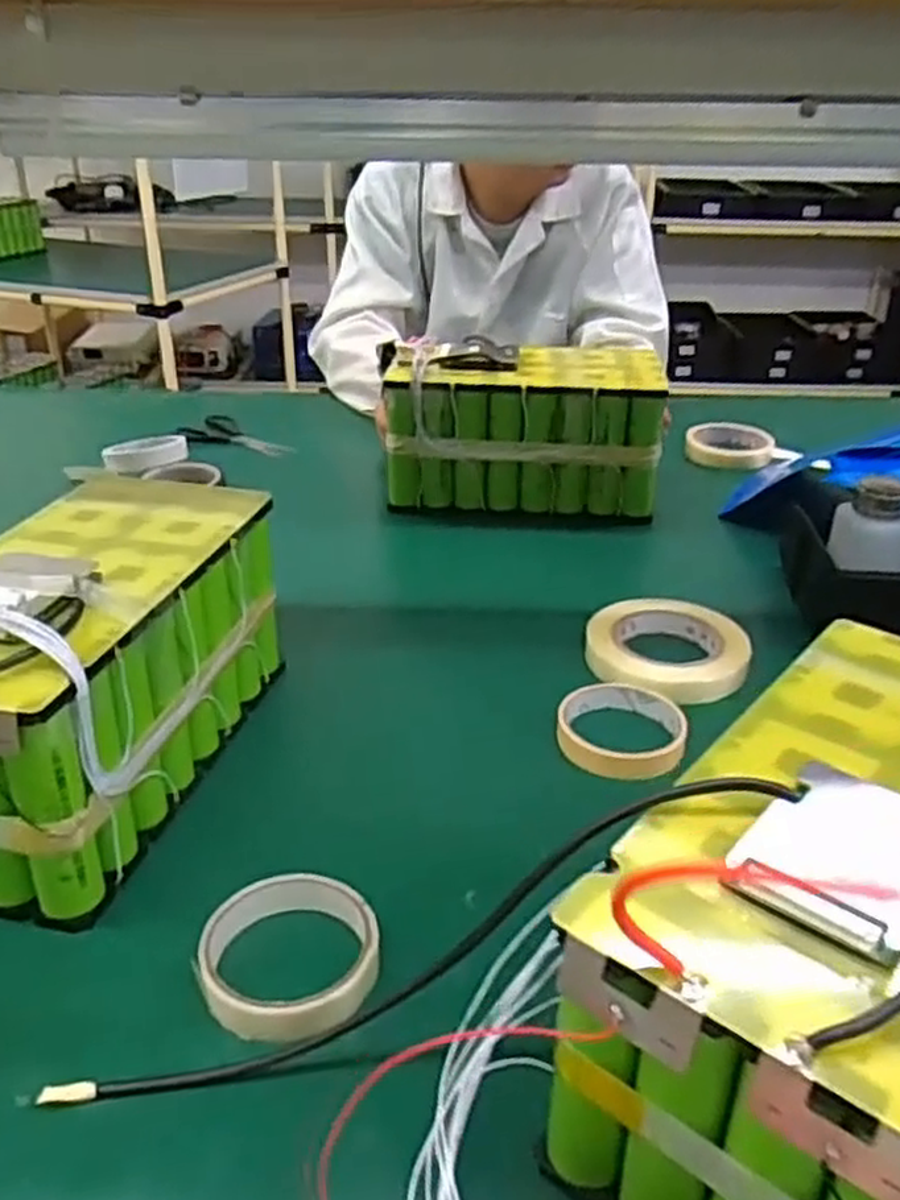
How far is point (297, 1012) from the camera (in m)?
0.454
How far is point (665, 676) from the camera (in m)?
0.703
